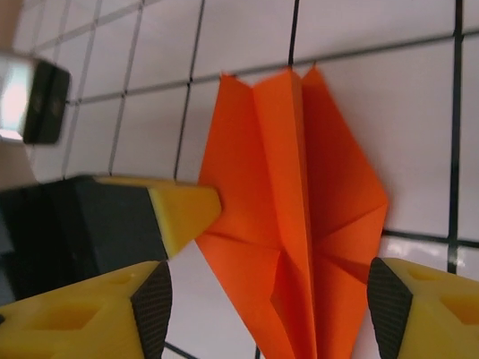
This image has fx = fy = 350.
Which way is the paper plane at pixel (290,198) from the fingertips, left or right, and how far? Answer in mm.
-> Right by 12mm
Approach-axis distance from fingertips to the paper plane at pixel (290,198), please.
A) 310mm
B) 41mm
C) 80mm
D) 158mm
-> C)
